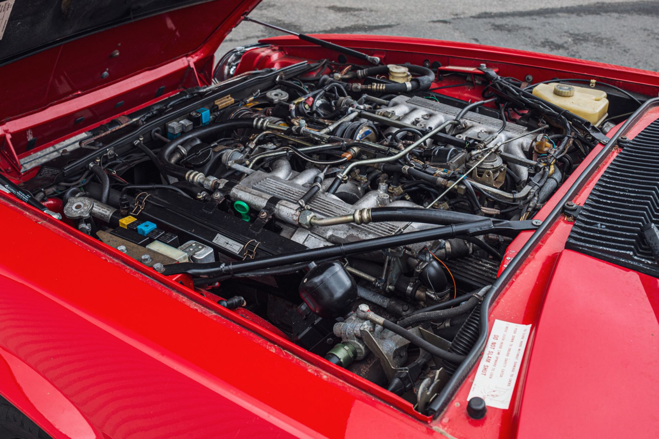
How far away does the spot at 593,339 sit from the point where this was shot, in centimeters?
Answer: 125.2 centimeters
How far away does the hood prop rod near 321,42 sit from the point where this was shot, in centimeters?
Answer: 250.0 centimeters
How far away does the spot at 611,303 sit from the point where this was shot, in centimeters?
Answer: 130.2 centimeters
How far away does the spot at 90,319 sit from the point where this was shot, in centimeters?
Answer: 134.8 centimeters
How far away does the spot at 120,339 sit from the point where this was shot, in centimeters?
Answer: 132.0 centimeters
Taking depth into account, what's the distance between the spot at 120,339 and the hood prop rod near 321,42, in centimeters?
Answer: 147.6 centimeters
